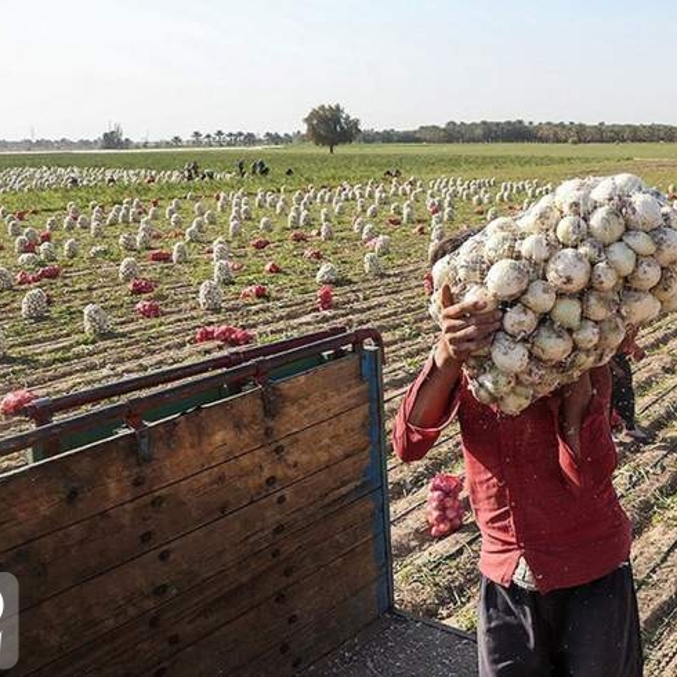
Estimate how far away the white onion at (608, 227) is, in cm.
321.1
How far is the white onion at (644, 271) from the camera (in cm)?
324.4
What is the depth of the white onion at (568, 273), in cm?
314.6
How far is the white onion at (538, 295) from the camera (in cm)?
315.4
